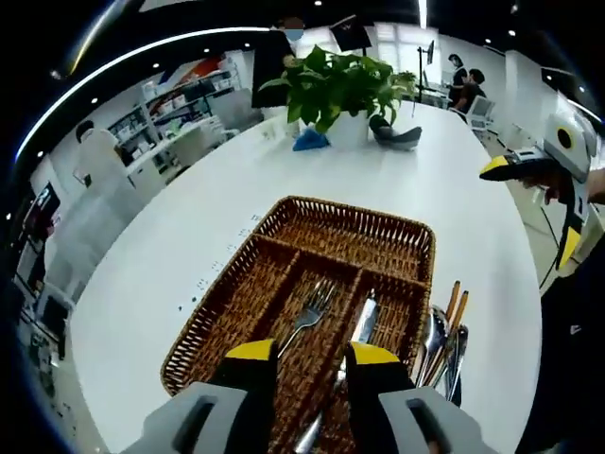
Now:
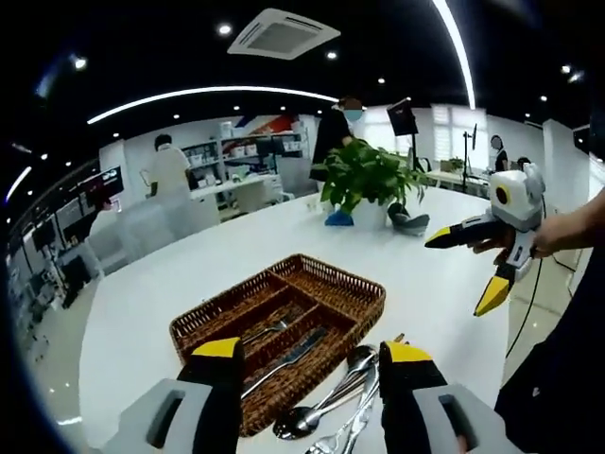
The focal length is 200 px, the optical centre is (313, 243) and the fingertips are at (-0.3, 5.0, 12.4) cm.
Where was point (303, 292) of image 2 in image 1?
[322, 255]
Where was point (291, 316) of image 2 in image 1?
[319, 296]
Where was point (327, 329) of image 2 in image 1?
[376, 301]
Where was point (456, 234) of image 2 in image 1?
[512, 166]
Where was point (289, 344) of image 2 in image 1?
[334, 343]
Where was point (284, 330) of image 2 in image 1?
[319, 323]
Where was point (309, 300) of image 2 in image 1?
[341, 267]
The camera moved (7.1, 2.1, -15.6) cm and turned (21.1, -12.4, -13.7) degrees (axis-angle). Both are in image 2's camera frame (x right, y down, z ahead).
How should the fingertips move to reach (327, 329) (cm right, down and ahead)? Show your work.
Same point in image 1: (376, 301)
Lens distortion: small
With the camera's turn undone = (376, 301) rotated by (-21.1, 12.4, 13.7) degrees = (418, 434)
Disparity in y = 434 − 329 = 105 px
Pixels from centre = 434 − 243 = 191 px
Depth = (focal length × move down − pixels from centre × move ahead) ÷ disparity = (200 × 2.1 − 191 × (-15.6)) ÷ 105 = (420 − (-2979.6)) ÷ 105 = 3399.6 ÷ 105 = 32.4 cm
Right of the camera ≈ 2.5 cm
Down from the camera ≈ 15.0 cm
From the fingertips = (right, down, depth) − fingertips = (2.5, 15.0, 32.4) − (-0.3, 5.0, 12.4) = (2.8, 10.0, 20.0) cm
Would closing now pinch that exact spot? no
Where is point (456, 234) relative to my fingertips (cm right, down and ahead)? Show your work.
Same point in image 1: (512, 166)
Lens distortion: too large to triangulate
Depth by eye ≈ 24.3 cm
Right of the camera ≈ 21.3 cm
Down from the camera ≈ -1.3 cm
From the fingertips = (right, down, depth) − fingertips = (21.3, -1.3, 24.3) − (-0.3, 5.0, 12.4) = (21.6, -6.3, 11.9) cm
Would closing now pinch that exact spot? no
